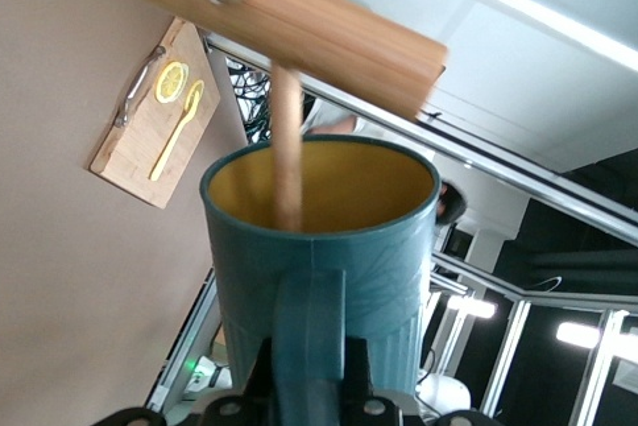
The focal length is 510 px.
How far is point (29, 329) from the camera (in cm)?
65.0
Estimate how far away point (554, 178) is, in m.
0.826
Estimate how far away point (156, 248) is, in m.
1.077
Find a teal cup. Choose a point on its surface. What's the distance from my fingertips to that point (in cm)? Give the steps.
Where the fingertips would meet: at (313, 366), depth ~ 16.4 cm
Teal cup: at (322, 285), depth ~ 13.5 cm
Ahead = object depth - fingertip depth = 13.5 - 16.4 = -2.9 cm
Right of the fingertips ~ 0.4 cm
Down from the fingertips ~ -3.3 cm
Straight-line distance = sqrt(ahead**2 + right**2 + down**2) = sqrt((-2.9)**2 + 0.4**2 + (-3.3)**2) = 4.4 cm
